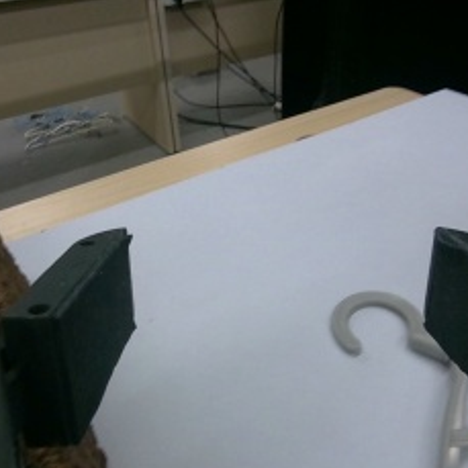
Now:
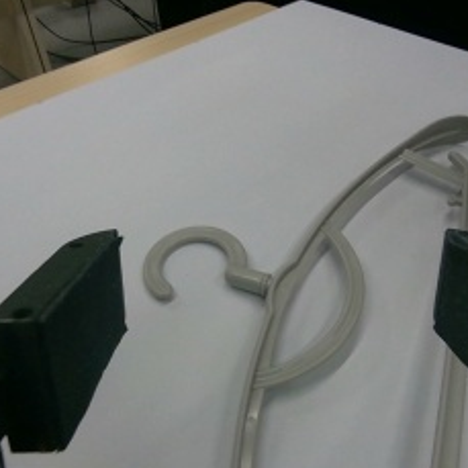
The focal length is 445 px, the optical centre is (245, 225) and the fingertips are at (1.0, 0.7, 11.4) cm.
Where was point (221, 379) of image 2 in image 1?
[414, 432]
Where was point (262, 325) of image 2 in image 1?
[446, 389]
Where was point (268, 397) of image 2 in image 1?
[462, 456]
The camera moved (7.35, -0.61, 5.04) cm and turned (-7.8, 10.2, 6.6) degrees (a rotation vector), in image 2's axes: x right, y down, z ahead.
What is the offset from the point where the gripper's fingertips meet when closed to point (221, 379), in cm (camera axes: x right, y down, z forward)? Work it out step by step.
Same point in image 1: (414, 432)
Lens distortion: small
With the camera's turn undone = (414, 432) rotated by (7.8, -10.2, -6.6) degrees = (339, 340)
Disparity in x = 339 − 221 = 118 px
Pixels from centre = 339 − 245 = 94 px
Depth = (focal length × move right − pixels from centre × move ahead) ÷ disparity = (445 × 7.35 − 94 × 5.04) ÷ 118 = (3270.75 − 473.76) ÷ 118 = 2796.99 ÷ 118 = 23.7 cm
Right of the camera = (x − centre x) × depth ÷ focal length = (221 − 245) × 23.7 ÷ 445 = -1.3 cm
Down from the camera = (y − centre y) × depth ÷ focal length = (379 − 225) × 23.7 ÷ 445 = 8.2 cm
Offset = (right, down, depth) − fingertips = (-1.3, 8.2, 23.7) − (1.0, 0.7, 11.4) = (-2.3, 7.5, 12.3) cm
Would closing now pinch that exact spot? no
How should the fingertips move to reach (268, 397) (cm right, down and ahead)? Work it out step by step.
Same point in image 1: (462, 456)
Lens distortion: small
With the camera's turn undone = (462, 456) rotated by (7.8, -10.2, -6.6) degrees = (381, 353)
Disparity in x = 381 − 268 = 113 px
Pixels from centre = 381 − 245 = 136 px
Depth = (focal length × move right − pixels from centre × move ahead) ÷ disparity = (445 × 7.35 − 136 × 5.04) ÷ 113 = (3270.75 − 685.44) ÷ 113 = 2585.31 ÷ 113 = 22.9 cm
Right of the camera = (x − centre x) × depth ÷ focal length = (268 − 245) × 22.9 ÷ 445 = 1.2 cm
Down from the camera = (y − centre y) × depth ÷ focal length = (397 − 225) × 22.9 ÷ 445 = 8.9 cm
Offset = (right, down, depth) − fingertips = (1.2, 8.9, 22.9) − (1.0, 0.7, 11.4) = (0.2, 8.2, 11.5) cm
Would closing now pinch that exact spot? no
